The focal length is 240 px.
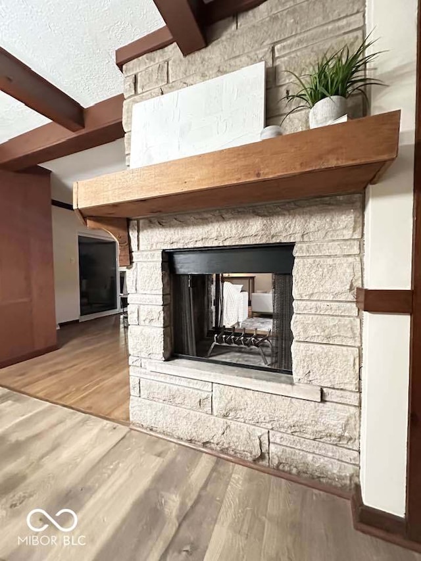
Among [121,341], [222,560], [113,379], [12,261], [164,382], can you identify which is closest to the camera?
[222,560]

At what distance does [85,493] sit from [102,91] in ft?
8.38

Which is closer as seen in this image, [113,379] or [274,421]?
[274,421]

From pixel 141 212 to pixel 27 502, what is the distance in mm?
1498

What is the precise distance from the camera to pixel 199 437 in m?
1.39

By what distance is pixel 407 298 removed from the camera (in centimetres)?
90

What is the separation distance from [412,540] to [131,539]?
111cm

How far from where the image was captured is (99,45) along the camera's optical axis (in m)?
1.41

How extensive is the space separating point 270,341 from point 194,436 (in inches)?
28.4

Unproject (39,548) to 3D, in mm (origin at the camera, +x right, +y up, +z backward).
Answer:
(-665, -1042, -922)

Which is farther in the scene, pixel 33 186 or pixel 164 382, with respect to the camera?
pixel 33 186

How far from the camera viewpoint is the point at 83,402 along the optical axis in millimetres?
1917

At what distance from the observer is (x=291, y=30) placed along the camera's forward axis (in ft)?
3.65

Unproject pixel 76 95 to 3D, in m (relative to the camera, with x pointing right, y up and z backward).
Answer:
(-1.03, 1.43, -1.83)

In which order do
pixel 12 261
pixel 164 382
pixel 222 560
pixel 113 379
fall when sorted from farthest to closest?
1. pixel 12 261
2. pixel 113 379
3. pixel 164 382
4. pixel 222 560

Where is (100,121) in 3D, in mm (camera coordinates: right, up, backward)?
(-900, 1301, -1942)

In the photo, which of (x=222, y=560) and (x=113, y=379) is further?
(x=113, y=379)

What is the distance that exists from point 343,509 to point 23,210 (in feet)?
12.7

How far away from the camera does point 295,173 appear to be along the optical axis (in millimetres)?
823

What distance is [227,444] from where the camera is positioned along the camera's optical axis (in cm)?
132

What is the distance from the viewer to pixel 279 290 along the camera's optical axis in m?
1.34

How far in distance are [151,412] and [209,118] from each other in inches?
68.1

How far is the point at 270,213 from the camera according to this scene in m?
1.18
